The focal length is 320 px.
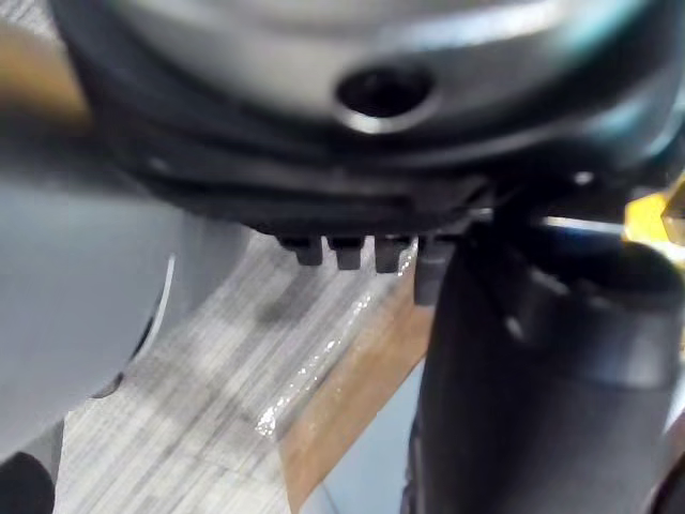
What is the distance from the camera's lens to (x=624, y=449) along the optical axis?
0.141ft

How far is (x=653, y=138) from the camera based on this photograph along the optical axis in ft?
0.137

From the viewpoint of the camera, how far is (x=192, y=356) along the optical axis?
61.9 cm

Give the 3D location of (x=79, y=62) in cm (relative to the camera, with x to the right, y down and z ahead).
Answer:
(-4.1, -3.1, 4.6)

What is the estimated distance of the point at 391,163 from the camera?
0.050m

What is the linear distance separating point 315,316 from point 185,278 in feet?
1.940

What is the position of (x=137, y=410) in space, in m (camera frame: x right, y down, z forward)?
(-0.419, 0.256, 0.608)

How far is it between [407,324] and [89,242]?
0.591 meters

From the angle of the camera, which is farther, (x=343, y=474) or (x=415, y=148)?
(x=343, y=474)

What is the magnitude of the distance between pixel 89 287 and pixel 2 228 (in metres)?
0.024

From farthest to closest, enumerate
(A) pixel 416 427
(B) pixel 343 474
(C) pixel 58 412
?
(B) pixel 343 474 > (C) pixel 58 412 > (A) pixel 416 427

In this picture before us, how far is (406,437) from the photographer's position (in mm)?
485

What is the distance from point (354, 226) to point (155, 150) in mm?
46

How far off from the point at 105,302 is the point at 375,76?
9.4cm

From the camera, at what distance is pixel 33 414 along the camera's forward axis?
0.084 m

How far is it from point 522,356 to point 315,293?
0.656 meters

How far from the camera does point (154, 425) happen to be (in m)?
0.630

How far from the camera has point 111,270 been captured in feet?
0.295

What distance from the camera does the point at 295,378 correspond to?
737 millimetres

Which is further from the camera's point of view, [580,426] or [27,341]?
[27,341]

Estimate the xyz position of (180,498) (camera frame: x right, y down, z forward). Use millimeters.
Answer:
(-391, 489, 702)

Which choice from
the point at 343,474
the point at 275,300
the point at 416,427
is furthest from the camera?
the point at 275,300

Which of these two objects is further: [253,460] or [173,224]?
[253,460]
